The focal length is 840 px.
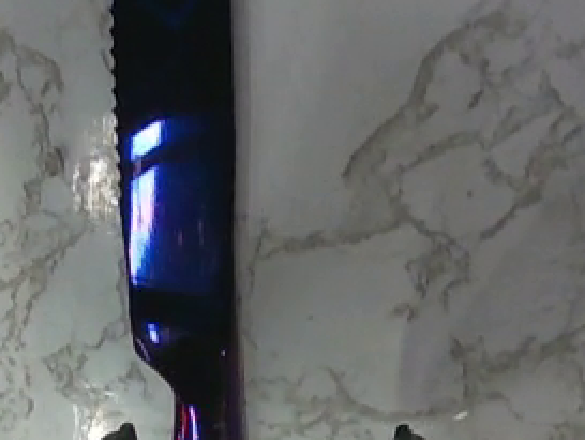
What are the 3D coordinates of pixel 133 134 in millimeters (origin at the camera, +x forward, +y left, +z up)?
(136, 25, 13)

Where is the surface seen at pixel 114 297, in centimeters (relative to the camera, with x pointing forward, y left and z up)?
(15.3, 3.3, -1.4)

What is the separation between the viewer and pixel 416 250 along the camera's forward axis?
5.50 inches

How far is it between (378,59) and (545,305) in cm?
4.9

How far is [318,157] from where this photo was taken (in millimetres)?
136

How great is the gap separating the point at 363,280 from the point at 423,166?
0.074ft

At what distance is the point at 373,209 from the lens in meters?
0.14

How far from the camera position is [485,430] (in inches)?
5.99

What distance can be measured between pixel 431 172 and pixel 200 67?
0.04 metres

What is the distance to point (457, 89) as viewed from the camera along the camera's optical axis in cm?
12.8

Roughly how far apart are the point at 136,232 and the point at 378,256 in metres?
0.04

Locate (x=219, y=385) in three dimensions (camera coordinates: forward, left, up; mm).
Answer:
(153, 14, -31)

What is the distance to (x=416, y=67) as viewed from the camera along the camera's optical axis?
0.13 metres

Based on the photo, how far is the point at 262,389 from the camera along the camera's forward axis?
15.6 centimetres

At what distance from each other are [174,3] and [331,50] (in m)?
0.02

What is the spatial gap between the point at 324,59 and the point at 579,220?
1.84 inches

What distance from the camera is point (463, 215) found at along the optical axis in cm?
13.6

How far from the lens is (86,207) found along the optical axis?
0.478ft
